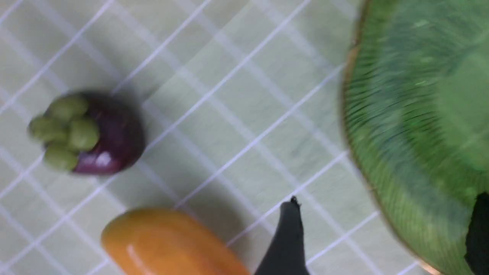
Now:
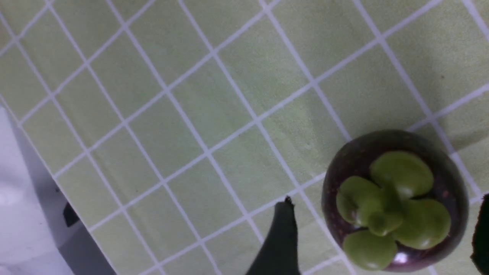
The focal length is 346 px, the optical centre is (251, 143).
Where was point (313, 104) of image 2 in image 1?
[51, 82]
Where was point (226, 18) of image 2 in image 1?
out of view
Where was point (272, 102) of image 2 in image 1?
[22, 84]
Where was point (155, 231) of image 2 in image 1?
out of view
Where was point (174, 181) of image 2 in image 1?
out of view
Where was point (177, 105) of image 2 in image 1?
out of view
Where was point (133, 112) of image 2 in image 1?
out of view
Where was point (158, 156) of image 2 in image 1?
out of view
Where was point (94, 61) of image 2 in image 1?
out of view
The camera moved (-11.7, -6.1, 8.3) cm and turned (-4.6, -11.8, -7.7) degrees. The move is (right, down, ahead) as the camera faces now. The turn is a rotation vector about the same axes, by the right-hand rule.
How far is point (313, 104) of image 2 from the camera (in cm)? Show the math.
In image 1: (51, 82)
Lens distortion: small
With the camera's turn undone = (51, 82) rotated by (4.6, 11.8, 7.7) degrees = (145, 39)
Disparity in x = 145 − 313 = -168 px
Pixels from centre = 145 − 251 = -106 px
Depth = (focal length × move right − pixels from centre × move ahead) / disparity = (346 × (-11.7) − (-106) × 8.3) / (-168) = (-4048.2 − (-879.8)) / (-168) = -3168.4 / (-168) = 18.9 cm
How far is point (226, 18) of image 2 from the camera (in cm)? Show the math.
In image 1: out of view, so can't triangulate
Depth by eye ≈ 20.1 cm
